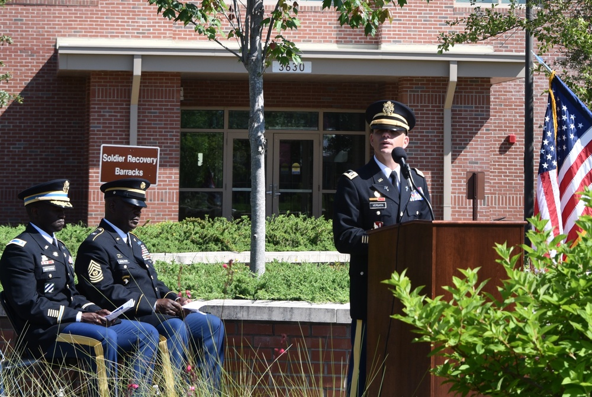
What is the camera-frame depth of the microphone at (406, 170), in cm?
642.0
